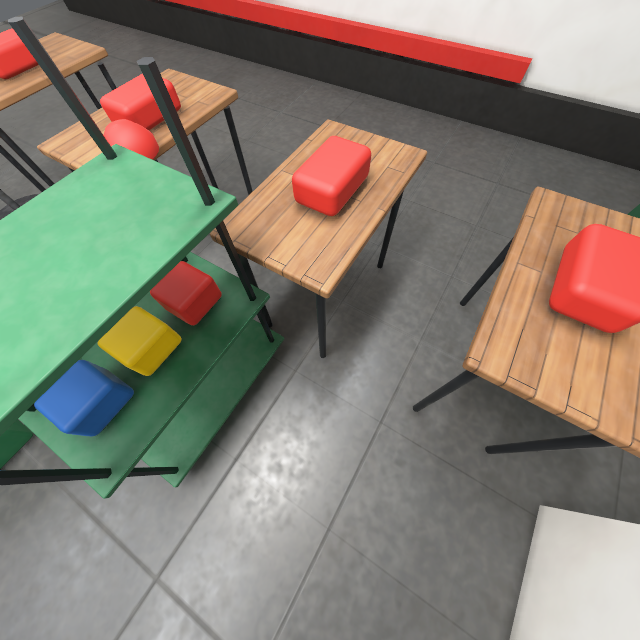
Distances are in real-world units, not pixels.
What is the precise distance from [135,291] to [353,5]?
10.460 feet

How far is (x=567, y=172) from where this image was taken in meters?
2.163

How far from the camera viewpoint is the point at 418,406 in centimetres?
131.3

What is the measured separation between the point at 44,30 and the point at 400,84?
470.8 centimetres

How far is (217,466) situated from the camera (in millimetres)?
1301

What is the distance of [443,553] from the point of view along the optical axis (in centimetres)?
113.9

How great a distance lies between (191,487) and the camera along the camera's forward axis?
126.5 cm

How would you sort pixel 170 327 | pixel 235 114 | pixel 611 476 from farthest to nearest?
pixel 235 114
pixel 611 476
pixel 170 327

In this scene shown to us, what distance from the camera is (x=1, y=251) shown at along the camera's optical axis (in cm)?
63.4

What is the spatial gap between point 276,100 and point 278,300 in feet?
7.443

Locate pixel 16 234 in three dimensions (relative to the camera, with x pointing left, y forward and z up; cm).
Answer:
(70.8, 65.7, 19.9)

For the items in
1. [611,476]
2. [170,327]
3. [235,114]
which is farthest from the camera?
[235,114]

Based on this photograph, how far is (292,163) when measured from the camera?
44.32 inches

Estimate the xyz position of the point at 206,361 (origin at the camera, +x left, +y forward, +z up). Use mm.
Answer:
(394, 978, -144)

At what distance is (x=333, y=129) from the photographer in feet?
4.019

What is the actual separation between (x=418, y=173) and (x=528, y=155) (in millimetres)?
930

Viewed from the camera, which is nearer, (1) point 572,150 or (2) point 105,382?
(2) point 105,382

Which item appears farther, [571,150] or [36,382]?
[571,150]

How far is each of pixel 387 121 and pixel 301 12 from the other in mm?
1254

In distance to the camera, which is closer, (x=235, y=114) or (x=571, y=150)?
(x=571, y=150)

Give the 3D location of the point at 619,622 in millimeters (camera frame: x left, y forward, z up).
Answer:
(-797, 749, -805)

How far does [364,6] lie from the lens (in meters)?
2.319

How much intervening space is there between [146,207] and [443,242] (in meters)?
1.740
